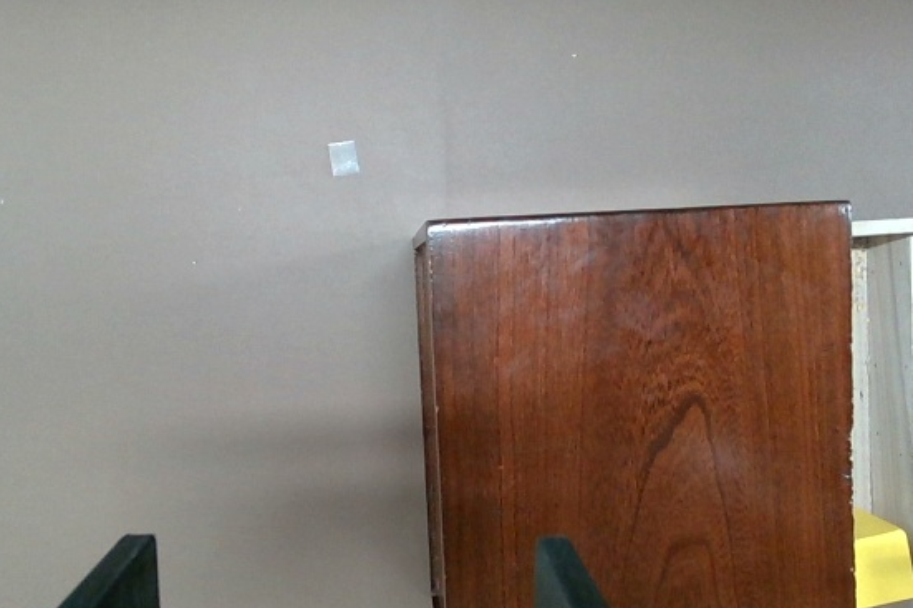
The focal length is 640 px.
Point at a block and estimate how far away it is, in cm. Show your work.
Pixel: (880, 559)
Edge pixels: (883, 519), (883, 605)
Apparent span = 605 - 519 = 86 px
True span ≈ 5.7 cm
Distance from the camera = focal length · true span / apparent span = 640 · 5.7 / 86 = 42.4 cm
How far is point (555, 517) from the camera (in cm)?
39.1
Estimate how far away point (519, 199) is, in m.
0.586
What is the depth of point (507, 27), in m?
0.576
